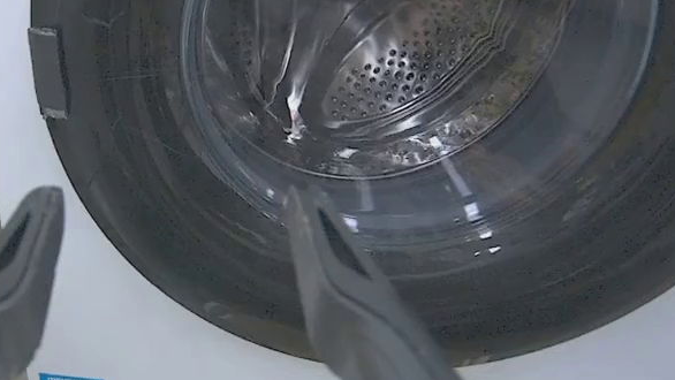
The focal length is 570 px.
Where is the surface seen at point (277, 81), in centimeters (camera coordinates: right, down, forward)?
(-4.7, -8.6, 44.7)

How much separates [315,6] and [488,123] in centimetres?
16.7

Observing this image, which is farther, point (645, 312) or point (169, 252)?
point (645, 312)

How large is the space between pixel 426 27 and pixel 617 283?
22.7cm

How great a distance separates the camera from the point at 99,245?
0.445 meters

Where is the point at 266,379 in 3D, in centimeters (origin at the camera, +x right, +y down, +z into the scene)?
(-6.7, 17.9, 53.7)

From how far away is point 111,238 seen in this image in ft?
1.349

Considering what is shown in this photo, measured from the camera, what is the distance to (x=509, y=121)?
0.483 metres

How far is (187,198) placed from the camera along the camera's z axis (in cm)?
41.5

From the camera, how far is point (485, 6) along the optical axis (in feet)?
1.427

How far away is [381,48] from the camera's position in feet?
1.465

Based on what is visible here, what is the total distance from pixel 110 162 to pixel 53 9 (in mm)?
113

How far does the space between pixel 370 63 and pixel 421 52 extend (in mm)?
38

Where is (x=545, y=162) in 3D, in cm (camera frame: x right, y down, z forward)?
(14.9, -2.1, 46.6)

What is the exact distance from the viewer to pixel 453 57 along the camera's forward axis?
0.456 m

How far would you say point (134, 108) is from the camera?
375 mm

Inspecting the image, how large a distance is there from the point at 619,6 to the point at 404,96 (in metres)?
0.147

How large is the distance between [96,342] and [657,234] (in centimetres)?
45.4

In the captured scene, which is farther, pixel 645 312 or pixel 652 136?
pixel 645 312

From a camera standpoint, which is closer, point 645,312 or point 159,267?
point 159,267

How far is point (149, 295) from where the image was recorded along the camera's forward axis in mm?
475
